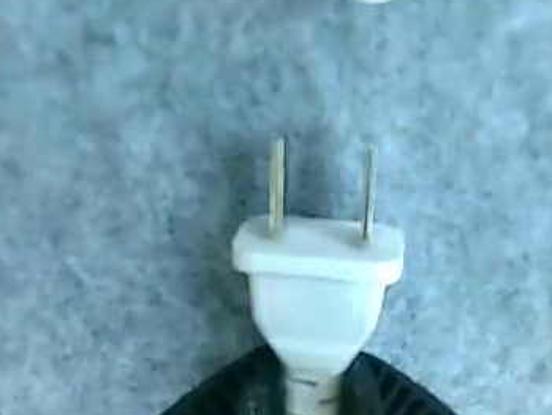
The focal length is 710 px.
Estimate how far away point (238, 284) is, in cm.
10.9
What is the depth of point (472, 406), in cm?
12.0
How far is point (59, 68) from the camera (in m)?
0.096
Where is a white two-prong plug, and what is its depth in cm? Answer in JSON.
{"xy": [320, 274], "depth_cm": 9.7}
